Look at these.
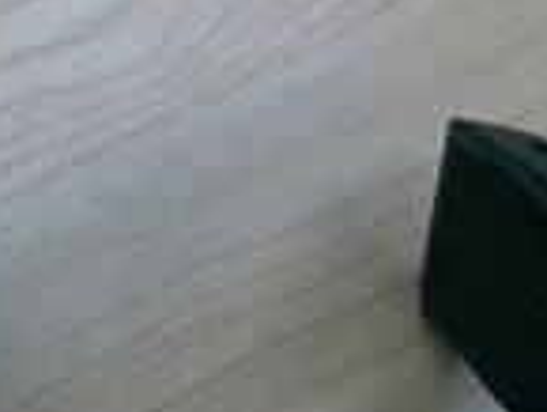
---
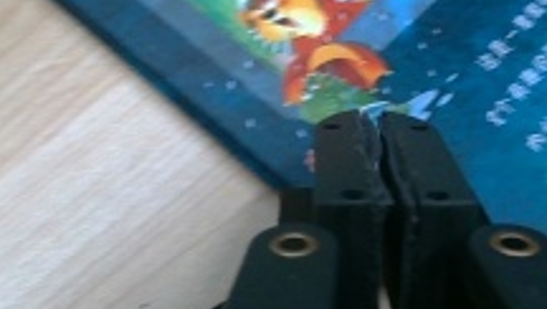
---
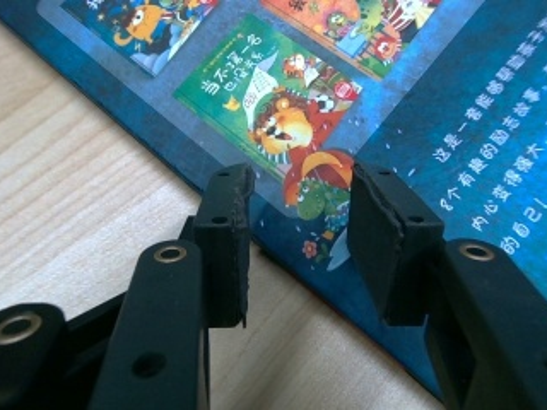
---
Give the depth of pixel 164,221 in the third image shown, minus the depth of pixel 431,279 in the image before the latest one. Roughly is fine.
0.04 m
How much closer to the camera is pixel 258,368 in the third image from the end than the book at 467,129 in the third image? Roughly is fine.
0.02 m
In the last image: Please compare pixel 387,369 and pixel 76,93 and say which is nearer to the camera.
pixel 387,369
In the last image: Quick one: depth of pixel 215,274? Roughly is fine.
0.08 m
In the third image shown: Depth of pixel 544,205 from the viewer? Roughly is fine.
0.11 m
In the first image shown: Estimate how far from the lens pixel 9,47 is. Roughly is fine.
0.11 m
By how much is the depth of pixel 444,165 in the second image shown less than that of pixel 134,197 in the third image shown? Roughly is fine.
0.04 m
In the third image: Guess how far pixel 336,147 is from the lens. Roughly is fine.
0.12 m
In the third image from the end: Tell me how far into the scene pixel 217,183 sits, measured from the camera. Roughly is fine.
0.11 m
